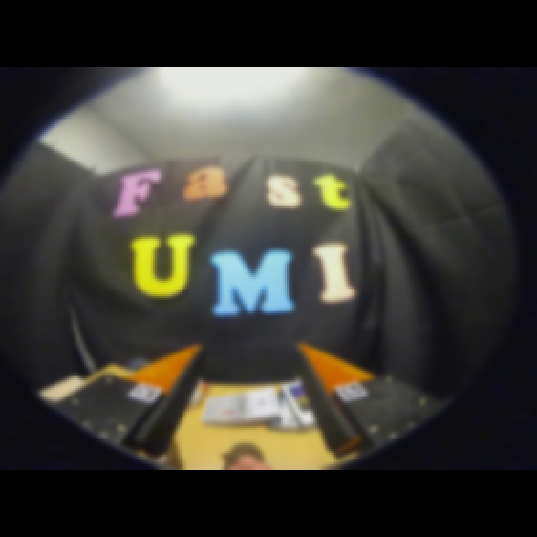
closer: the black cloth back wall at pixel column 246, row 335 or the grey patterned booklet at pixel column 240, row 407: The grey patterned booklet
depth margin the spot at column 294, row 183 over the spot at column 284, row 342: 214 millimetres
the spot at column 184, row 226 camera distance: 822 millimetres
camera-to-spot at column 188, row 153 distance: 1011 millimetres
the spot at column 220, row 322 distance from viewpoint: 744 millimetres
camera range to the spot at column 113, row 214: 764 millimetres
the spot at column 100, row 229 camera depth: 726 millimetres
